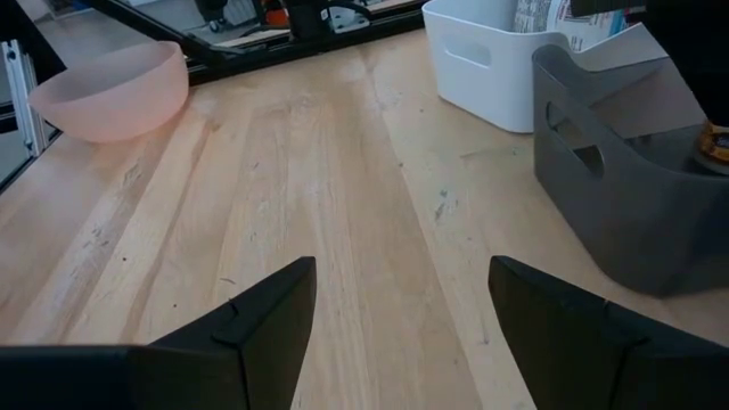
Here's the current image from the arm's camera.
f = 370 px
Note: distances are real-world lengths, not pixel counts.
distance from point (706, 302) to point (663, 254) is roughly 41 millimeters
Point (396, 365) lies at roughly 178 millimeters from the camera.
Looking through the camera, point (663, 254) is about 157 millimeters away.
The estimated depth of point (115, 384) from the camera is 35 millimeters.
Taking depth into account, point (396, 365) and point (27, 338) are 243 millimeters apart.
